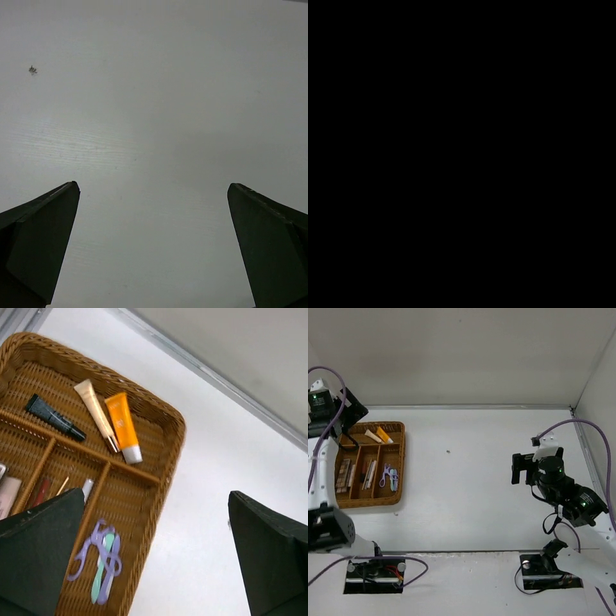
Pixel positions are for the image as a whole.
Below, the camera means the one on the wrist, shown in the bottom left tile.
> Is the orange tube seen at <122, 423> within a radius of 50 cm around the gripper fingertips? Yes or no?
yes
